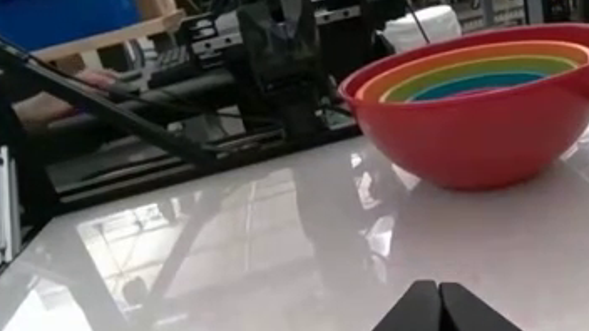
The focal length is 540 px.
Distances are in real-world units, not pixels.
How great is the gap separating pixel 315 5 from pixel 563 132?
0.304 meters

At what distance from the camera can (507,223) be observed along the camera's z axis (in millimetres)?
382

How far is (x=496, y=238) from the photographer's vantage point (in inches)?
14.43

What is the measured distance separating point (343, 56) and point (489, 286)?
0.352 m

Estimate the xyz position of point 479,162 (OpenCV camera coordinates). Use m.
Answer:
(0.144, -0.002, 0.408)

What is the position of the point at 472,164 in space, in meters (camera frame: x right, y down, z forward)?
(0.139, -0.001, 0.411)

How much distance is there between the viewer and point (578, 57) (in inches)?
19.35

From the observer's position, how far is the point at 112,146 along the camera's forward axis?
0.795 m

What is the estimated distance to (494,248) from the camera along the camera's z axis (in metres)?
0.356

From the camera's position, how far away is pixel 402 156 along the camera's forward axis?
0.435 m

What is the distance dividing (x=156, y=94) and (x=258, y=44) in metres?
0.310

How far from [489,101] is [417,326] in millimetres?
321

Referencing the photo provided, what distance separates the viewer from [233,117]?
2.517 ft

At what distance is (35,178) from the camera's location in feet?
2.193

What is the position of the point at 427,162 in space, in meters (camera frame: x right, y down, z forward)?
(0.106, -0.002, 0.424)

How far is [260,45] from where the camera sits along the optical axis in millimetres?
553
